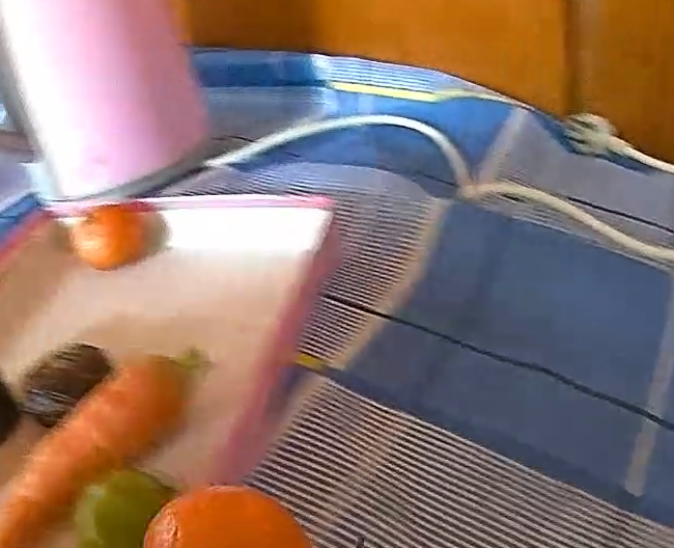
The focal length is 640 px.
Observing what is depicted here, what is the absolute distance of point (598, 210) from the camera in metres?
0.358

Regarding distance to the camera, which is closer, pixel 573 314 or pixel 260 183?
pixel 573 314

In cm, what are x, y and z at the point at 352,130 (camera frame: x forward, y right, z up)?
(47.0, 1.3, 10.8)

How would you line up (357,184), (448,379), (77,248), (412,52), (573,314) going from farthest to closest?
(412,52)
(357,184)
(77,248)
(573,314)
(448,379)

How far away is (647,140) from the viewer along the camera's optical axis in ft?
1.438

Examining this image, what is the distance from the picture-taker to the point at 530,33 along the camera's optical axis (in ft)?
1.465

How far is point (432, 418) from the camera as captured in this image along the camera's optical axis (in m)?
0.242

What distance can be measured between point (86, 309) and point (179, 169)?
5.94 inches

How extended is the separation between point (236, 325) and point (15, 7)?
0.255 m

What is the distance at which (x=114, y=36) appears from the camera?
377 mm

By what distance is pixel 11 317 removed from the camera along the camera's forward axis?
1.029 feet

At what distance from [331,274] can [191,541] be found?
0.237 m

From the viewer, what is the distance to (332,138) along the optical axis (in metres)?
0.459

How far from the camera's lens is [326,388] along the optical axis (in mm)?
255

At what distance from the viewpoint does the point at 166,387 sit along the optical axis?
22.2 centimetres

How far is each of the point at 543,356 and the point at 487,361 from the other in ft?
0.085

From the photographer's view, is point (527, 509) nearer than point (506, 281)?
Yes

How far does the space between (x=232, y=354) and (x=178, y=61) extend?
24.6cm

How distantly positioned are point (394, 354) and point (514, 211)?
0.115 metres

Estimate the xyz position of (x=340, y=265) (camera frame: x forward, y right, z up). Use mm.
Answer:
(331, 2, 5)

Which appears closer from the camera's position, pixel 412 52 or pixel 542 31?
pixel 542 31

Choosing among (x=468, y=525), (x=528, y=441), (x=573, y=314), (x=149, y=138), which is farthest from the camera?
(x=149, y=138)

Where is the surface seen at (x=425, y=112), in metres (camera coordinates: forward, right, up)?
(0.481, 0.070, 0.126)
